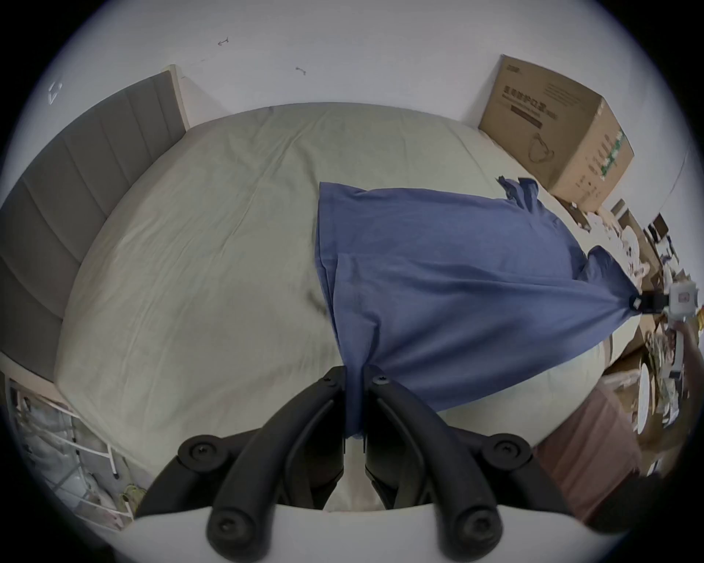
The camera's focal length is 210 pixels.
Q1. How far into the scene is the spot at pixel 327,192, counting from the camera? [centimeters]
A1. 31.8 cm

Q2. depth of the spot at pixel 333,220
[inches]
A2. 11.1 in

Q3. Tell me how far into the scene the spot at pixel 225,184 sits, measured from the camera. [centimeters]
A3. 33.5 cm

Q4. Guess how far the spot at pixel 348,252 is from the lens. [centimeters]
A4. 24.7 cm

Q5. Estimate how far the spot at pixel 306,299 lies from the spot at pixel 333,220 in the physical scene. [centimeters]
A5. 12.0 cm

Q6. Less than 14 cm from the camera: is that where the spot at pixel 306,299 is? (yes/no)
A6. no

